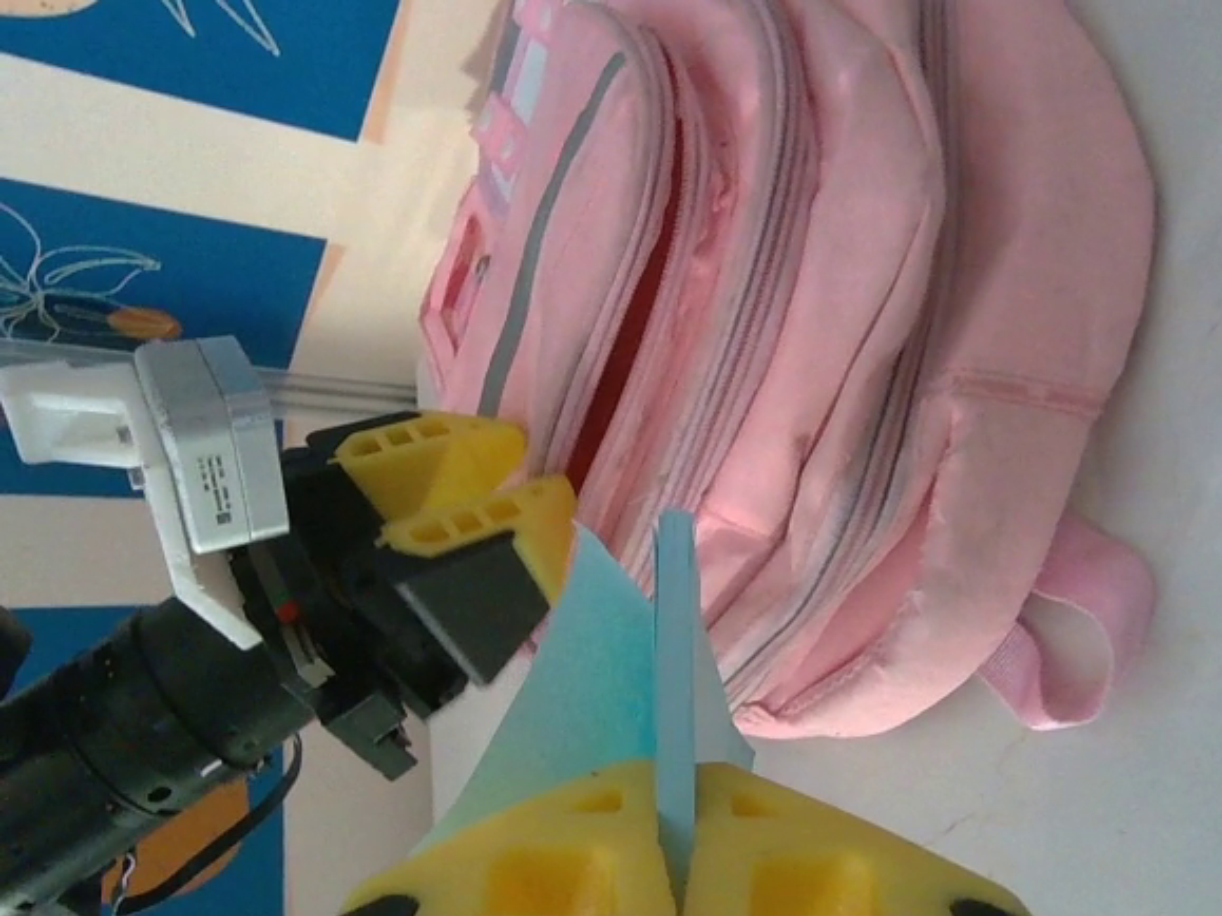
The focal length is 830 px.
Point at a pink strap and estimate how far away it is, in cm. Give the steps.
Pixel: (1081, 632)
Endpoints: (1025, 724), (1123, 544)
Size in pixels = √((1123 − 1025)² + (724 − 544)²) = 205 px
Real size ≈ 6.0 cm
Depth = focal length × real size ÷ size in pixels = 830 × 6.0 ÷ 205 = 24.3 cm
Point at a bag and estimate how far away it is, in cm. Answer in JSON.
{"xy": [794, 269], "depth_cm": 22.5}
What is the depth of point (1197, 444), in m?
0.22
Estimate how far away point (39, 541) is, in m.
0.78
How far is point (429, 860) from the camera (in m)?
0.07
